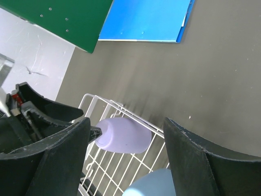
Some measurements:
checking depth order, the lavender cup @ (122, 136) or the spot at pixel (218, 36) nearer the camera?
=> The lavender cup @ (122, 136)
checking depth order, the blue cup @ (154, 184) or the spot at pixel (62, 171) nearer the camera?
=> The spot at pixel (62, 171)
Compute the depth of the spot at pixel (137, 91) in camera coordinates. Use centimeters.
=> 44.9 centimeters
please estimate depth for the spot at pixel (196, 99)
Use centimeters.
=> 34.7 centimeters
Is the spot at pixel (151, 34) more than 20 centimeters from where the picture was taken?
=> Yes
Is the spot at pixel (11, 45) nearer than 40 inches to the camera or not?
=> Yes
